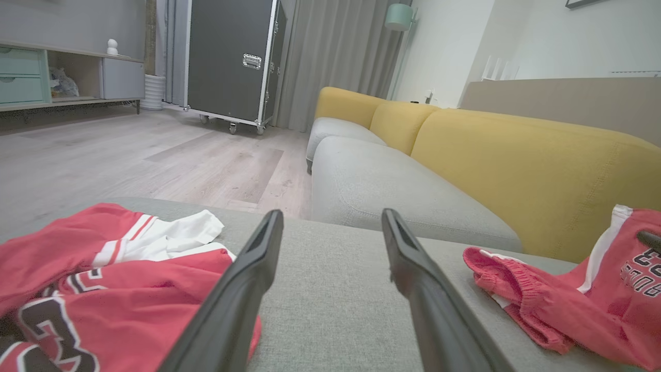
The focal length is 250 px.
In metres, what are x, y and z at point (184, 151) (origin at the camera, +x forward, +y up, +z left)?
(1.717, 0.323, 1.009)

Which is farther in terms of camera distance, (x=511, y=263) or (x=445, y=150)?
(x=445, y=150)

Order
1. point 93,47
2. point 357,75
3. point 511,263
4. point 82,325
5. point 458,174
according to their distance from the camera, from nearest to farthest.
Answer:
point 82,325
point 511,263
point 458,174
point 93,47
point 357,75

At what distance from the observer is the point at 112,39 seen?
2.071 metres

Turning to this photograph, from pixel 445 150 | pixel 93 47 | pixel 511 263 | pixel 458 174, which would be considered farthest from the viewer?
pixel 93 47

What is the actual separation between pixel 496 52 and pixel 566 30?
40.7 centimetres

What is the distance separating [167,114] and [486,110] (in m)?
2.929

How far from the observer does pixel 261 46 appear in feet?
7.198

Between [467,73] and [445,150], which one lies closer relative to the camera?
[445,150]

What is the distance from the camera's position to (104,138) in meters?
1.584

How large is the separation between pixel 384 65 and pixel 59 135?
3.350 m

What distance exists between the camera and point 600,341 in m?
0.237

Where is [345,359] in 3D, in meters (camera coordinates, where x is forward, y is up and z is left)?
(0.203, -0.131, -0.011)

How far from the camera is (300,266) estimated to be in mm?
300

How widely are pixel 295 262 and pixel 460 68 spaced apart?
206.3 centimetres

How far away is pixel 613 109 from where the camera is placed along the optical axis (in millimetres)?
834

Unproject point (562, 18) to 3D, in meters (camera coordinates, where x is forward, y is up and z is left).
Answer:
(1.338, 1.016, -1.302)

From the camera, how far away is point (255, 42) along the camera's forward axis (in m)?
2.178

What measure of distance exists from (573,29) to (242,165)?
6.771ft

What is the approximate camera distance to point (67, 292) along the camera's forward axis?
16.4cm

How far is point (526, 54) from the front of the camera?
155.7 centimetres

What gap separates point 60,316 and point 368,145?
1349mm

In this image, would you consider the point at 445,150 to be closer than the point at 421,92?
Yes
